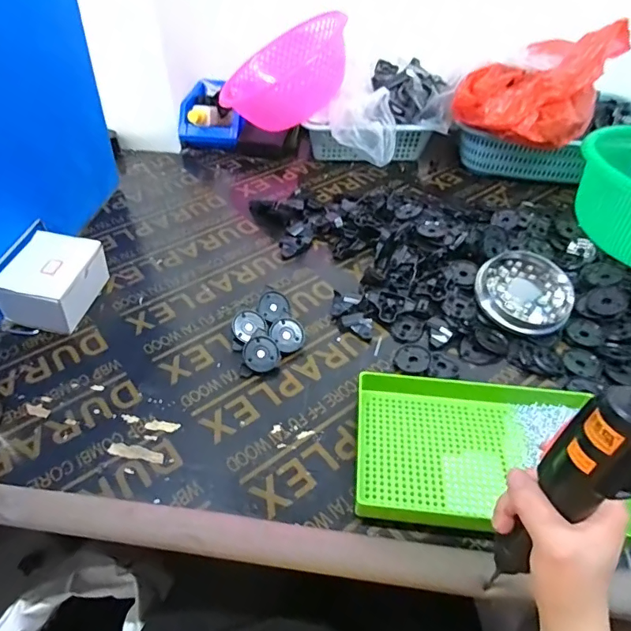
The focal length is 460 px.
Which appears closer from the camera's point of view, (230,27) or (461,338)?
(461,338)

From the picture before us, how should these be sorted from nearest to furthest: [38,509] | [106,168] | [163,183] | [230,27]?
[38,509] < [106,168] < [163,183] < [230,27]

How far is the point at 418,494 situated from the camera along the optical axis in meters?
0.433

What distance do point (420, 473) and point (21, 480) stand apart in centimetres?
39.8

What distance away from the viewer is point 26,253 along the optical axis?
57.8 cm

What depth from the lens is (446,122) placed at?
2.732 ft

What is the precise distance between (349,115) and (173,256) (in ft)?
1.266

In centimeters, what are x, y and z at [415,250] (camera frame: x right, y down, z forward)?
(14.7, -9.4, 69.3)

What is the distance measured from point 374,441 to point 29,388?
0.400 m

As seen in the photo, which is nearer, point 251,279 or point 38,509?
point 38,509

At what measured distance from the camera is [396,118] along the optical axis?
852 millimetres

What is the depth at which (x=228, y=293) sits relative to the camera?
64.1 centimetres

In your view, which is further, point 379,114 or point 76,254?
point 379,114

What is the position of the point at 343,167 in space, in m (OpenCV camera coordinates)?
(0.052, -0.287, 0.907)

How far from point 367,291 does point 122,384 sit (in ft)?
1.097

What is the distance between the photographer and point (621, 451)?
0.254 meters

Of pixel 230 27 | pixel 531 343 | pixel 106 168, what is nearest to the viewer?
pixel 531 343

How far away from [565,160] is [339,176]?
381mm

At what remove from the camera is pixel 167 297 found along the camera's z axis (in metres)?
0.626

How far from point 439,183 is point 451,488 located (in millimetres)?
596

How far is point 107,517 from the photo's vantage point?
0.398 meters

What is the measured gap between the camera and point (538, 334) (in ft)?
1.930

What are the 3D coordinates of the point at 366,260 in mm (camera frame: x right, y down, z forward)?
(77, -83, 705)
